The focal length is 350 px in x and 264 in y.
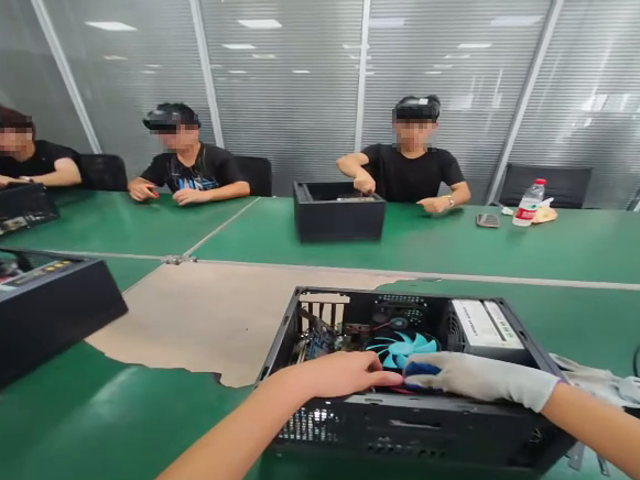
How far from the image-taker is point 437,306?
0.574 metres

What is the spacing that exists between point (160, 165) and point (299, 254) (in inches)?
52.23

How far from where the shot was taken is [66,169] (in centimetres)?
184.4

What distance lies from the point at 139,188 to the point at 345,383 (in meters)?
1.652

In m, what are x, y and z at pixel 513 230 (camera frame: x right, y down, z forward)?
(0.784, -0.045, 1.379)

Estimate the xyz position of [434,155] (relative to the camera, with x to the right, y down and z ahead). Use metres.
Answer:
(0.537, -0.512, 1.641)

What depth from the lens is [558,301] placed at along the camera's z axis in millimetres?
923

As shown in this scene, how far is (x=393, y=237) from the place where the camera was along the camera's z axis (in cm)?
122.5

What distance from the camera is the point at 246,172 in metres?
1.952

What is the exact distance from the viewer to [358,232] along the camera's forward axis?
1.179 metres

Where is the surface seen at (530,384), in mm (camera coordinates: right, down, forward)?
(211, 191, 320)

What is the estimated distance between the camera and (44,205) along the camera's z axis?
4.634 ft

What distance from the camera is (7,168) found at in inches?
76.16

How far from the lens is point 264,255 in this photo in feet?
3.650

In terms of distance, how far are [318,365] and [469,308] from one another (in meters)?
0.285

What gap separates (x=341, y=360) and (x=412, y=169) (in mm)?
1459
